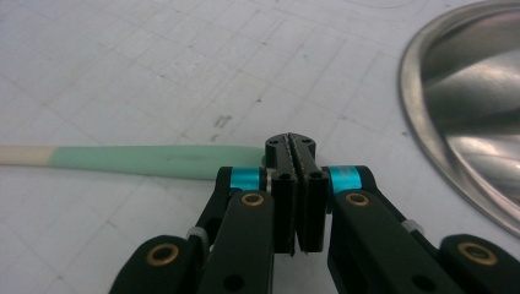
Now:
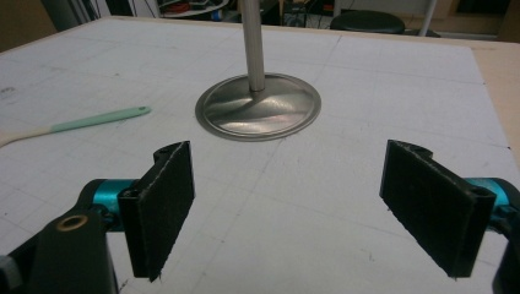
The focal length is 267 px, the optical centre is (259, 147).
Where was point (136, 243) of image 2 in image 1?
on the gripper
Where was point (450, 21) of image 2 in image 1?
out of view
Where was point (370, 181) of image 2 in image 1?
out of view
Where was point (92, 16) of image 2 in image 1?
out of view
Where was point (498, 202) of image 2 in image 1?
on the gripper
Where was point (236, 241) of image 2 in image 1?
out of view
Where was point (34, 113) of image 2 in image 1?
[34, 57]
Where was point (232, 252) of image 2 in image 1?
out of view
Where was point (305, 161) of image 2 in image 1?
out of view
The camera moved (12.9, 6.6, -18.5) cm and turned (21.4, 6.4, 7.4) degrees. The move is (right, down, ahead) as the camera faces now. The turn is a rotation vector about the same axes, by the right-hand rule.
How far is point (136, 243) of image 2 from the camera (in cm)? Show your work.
Same point in image 1: it moves with the camera, so can't triangulate
Estimated depth: about 6.8 cm
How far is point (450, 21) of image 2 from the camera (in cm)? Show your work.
Same point in image 1: out of view, so can't triangulate
Estimated depth: about 193.3 cm
